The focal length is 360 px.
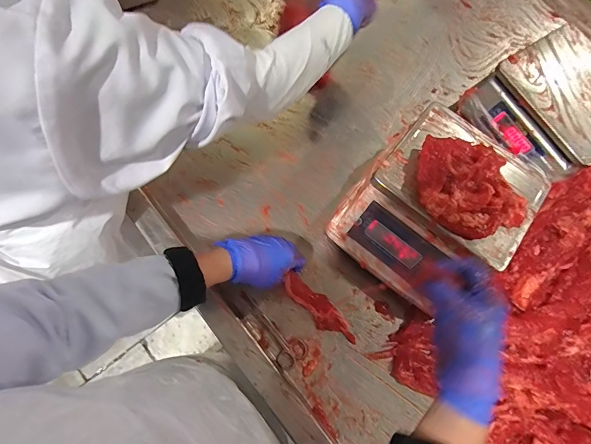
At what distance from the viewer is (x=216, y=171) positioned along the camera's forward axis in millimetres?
621

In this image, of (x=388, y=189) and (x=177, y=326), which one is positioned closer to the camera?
(x=388, y=189)

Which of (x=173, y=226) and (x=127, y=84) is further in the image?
(x=173, y=226)

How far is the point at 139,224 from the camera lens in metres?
0.547

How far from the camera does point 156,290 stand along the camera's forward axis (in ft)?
1.298

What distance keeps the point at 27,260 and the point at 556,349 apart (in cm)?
76.0

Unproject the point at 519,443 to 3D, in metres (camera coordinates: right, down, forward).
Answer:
(0.323, 0.318, 0.523)

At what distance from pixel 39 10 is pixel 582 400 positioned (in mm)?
789

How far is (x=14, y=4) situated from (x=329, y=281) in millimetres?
485

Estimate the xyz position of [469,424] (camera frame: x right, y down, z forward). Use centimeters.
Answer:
(15.6, 18.1, 32.5)

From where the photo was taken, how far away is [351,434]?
522mm

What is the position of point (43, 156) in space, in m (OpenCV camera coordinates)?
(-0.222, -0.058, 0.320)

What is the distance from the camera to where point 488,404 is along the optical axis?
1.065ft

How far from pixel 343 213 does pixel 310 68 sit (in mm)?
214

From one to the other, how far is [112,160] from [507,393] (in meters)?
0.620

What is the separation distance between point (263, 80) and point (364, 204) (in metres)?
0.220

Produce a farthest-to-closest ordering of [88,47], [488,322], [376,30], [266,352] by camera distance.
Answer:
[376,30] > [266,352] > [488,322] > [88,47]

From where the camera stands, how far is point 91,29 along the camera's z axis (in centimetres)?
28.7

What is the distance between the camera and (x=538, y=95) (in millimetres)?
605

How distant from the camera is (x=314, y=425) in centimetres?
48.6

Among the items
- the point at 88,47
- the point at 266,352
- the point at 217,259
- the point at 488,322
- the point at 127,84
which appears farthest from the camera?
the point at 266,352

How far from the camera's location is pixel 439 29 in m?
0.767

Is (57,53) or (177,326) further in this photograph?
(177,326)
